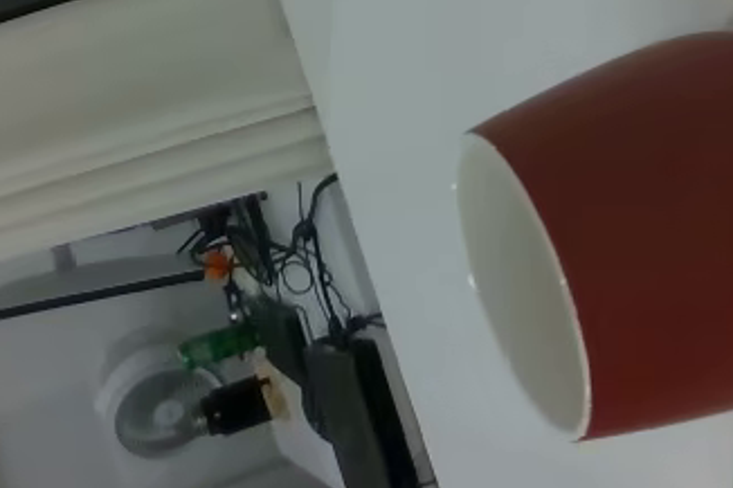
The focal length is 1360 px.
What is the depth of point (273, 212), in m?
1.79
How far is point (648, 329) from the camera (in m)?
0.30
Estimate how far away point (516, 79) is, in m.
0.55
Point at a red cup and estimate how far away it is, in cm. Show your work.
Location: (639, 252)
Opposite edges: (617, 62), (688, 417)
Size in the image = √((688 − 617)² + (417 − 62)²) = 362 px
Physical size ≈ 8.7 cm
Distance from the camera = focal length × physical size / size in the image = 1360 × 8.7 / 362 = 32.7 cm
